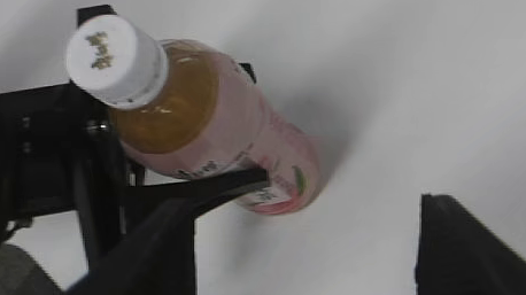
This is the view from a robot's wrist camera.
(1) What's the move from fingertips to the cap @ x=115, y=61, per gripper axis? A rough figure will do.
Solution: Left: 6 cm; up: 1 cm; forward: 9 cm
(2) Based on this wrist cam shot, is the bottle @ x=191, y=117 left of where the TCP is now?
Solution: Yep
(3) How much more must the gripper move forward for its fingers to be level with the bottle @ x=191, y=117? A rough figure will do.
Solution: Roughly 11 cm
